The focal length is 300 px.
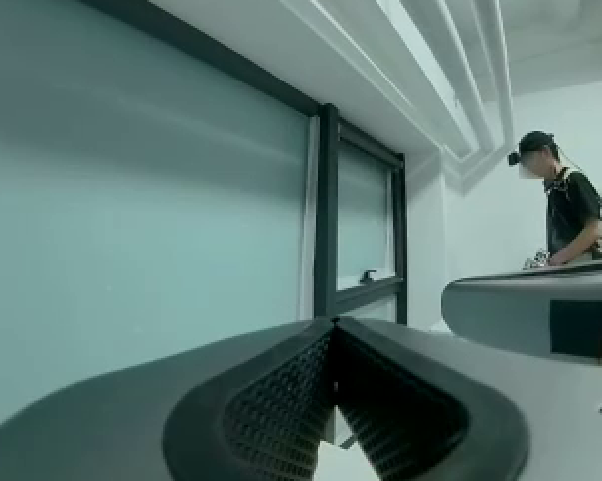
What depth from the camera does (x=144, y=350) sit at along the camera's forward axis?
2.517 feet

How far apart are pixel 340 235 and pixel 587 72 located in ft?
9.30

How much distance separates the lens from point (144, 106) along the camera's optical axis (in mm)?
721

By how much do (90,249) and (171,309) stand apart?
0.28 m

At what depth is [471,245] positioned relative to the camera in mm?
2520

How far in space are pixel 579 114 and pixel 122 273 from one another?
10.917 feet

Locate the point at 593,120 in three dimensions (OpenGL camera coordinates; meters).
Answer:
(2.559, 0.938, -1.788)

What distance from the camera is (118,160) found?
689 millimetres

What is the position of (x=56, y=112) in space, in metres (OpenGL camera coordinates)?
(-0.570, 0.263, -0.556)

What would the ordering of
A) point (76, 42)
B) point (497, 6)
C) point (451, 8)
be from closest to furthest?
point (76, 42), point (497, 6), point (451, 8)

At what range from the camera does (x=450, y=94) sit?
5.289 feet

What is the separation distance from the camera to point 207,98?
2.858 feet

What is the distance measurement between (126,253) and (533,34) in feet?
12.13

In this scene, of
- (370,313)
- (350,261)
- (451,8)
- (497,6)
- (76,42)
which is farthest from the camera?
(451,8)

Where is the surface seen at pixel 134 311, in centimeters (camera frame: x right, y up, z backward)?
(-42.7, -19.2, -74.7)

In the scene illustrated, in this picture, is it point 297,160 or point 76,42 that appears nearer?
point 76,42

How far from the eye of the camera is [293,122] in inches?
46.86

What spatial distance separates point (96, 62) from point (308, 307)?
44.26 inches

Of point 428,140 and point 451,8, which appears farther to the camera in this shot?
point 451,8

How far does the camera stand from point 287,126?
1.17m

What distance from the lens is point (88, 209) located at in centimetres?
64.6

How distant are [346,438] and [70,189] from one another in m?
1.68

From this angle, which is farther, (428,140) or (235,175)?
(428,140)
